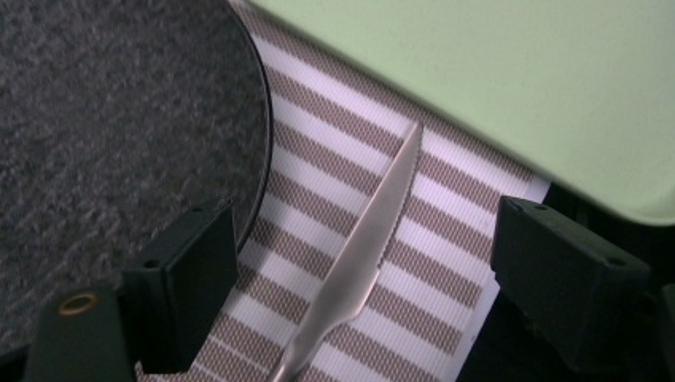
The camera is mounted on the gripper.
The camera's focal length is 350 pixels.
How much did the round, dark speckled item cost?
Can't tell from the photo
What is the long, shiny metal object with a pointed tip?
A knife
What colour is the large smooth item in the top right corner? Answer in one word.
Green
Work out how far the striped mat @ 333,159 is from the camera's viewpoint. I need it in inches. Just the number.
6.9
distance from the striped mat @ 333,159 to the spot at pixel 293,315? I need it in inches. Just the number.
3.1
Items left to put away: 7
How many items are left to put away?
7 items
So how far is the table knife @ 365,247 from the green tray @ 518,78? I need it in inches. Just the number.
4.8
